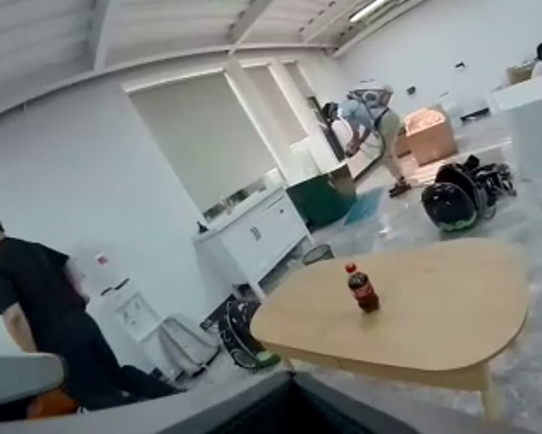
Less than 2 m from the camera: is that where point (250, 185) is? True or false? false
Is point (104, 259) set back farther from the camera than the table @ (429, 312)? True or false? true
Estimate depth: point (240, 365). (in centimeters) ~141.8 cm
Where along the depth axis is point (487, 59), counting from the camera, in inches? ~144.4 in
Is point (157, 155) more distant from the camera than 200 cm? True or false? true
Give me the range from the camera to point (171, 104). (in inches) ~119.6 in
